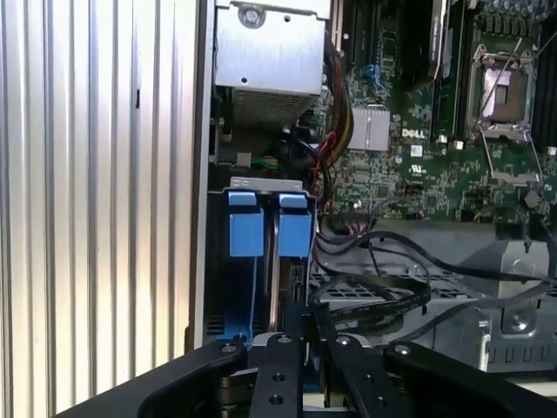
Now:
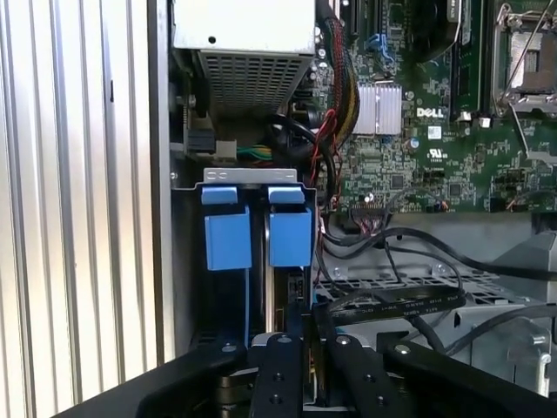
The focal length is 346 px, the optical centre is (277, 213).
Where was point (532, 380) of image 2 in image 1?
[477, 355]
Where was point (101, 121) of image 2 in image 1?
[128, 125]
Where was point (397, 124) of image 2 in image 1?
[384, 142]
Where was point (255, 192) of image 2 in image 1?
[267, 196]
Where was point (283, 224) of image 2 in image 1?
[289, 223]
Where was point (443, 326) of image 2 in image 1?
[412, 315]
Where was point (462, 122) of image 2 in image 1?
[440, 143]
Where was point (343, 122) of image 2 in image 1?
[339, 140]
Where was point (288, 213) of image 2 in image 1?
[294, 215]
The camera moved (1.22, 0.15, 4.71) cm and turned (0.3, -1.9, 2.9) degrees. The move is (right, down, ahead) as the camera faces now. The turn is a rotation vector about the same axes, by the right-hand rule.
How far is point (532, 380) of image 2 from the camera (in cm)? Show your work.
Match in image 1: (477, 355)
Lens distortion: small
Corrected for the turn = (477, 355) rotated by (-0.3, 1.9, -2.9) degrees = (500, 349)
Shift in x = 500 - 532 = -32 px
Pixels from centre = 500 - 277 = 223 px
Depth = (focal length * move right - pixels from centre * move ahead) / shift = (346 * 1.22 - 223 * 4.71) / (-32) = (422.12 - 1050.33) / (-32) = -628.21 / (-32) = 19.6 cm
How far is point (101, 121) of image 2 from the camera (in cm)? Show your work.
Match in image 1: (128, 125)
Lens distortion: small
Corrected for the turn = (128, 125) rotated by (-0.3, 1.9, -2.9) degrees = (137, 135)
Shift in x = 137 - 101 = 36 px
Pixels from centre = 137 - 277 = -140 px
Depth = (focal length * move right - pixels from centre * move ahead) / shift = (346 * 1.22 - (-140) * 4.71) / 36 = (422.12 - (-659.4)) / 36 = 1081.52 / 36 = 30.0 cm
